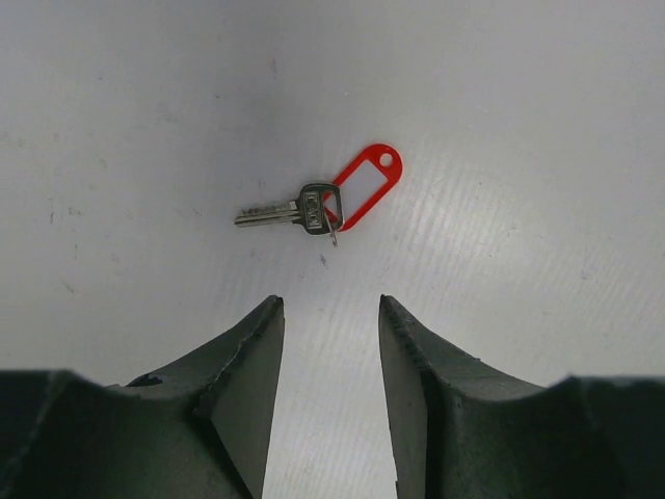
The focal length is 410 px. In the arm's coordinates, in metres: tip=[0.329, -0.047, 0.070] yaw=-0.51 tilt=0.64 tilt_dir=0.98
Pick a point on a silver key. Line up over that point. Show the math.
Silver key: pixel (306, 212)
Where the gripper would land: (328, 262)
Error right in the image ≈ -0.011 m
Error up in the image ≈ 0.025 m
Image right, in the arm's axes = (cos(yaw), sin(yaw)) = (cos(-0.51), sin(-0.51)) = (0.873, -0.488)
Image up, in the arm's axes = (-sin(yaw), cos(yaw)) = (0.488, 0.873)
Move = error right × image right + error up × image up = -0.011 × (0.873, -0.488) + 0.025 × (0.488, 0.873) = (0.003, 0.027) m
Goal = tip + move = (0.329, -0.047) + (0.003, 0.027) = (0.332, -0.020) m
Length of the move = √(0.003² + 0.027²) = 0.027 m
Already lined up (within 0.02 m)? 0.027 ≥ 0.02, so no
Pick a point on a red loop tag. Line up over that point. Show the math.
Red loop tag: pixel (372, 174)
Where the gripper would land: (328, 262)
Error right in the image ≈ 0.020 m
Error up in the image ≈ 0.043 m
Image right, in the arm's axes = (cos(yaw), sin(yaw)) = (cos(-0.51), sin(-0.51)) = (0.873, -0.488)
Image up, in the arm's axes = (-sin(yaw), cos(yaw)) = (0.488, 0.873)
Move = error right × image right + error up × image up = 0.020 × (0.873, -0.488) + 0.043 × (0.488, 0.873) = (0.038, 0.028) m
Goal = tip + move = (0.329, -0.047) + (0.038, 0.028) = (0.367, -0.019) m
Length of the move = √(0.038² + 0.028²) = 0.047 m
Already lined up (within 0.02 m)? 0.047 ≥ 0.02, so no
